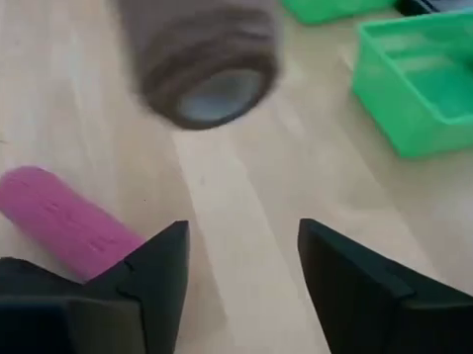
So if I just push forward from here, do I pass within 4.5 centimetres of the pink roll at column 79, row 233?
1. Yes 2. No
2.
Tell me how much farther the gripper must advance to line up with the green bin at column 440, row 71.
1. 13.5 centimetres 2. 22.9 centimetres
2.
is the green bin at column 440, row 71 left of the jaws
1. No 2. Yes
1.
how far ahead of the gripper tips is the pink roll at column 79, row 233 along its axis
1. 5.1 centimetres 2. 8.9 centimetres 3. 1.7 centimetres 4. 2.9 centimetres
1.
